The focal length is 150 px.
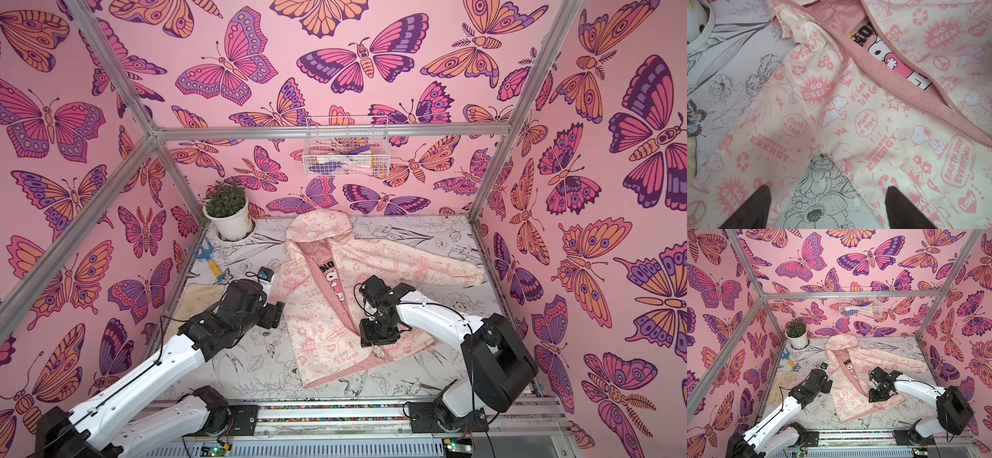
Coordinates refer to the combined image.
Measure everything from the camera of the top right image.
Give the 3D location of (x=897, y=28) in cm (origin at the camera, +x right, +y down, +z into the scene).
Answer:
(11.7, -16.4, 30.7)

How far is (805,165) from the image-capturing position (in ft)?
0.772

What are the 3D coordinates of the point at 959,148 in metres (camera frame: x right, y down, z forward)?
(0.185, 0.049, 0.247)

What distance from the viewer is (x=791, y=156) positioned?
0.238m

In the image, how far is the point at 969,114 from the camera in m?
0.262

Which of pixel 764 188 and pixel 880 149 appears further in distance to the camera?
pixel 880 149

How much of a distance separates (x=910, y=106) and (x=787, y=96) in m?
0.216

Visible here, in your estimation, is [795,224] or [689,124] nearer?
[795,224]

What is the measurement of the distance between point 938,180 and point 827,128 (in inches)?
7.11

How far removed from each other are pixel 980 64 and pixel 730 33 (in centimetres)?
52.5

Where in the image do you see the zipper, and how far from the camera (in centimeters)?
(894,94), 26.9 centimeters

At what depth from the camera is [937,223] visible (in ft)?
0.713

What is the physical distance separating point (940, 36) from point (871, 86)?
0.558 ft

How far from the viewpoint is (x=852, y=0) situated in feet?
1.059

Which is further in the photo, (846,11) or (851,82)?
(846,11)

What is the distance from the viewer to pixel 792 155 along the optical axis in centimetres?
23.8

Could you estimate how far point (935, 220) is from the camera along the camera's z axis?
0.218 m

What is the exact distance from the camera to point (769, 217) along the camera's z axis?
8.19 inches
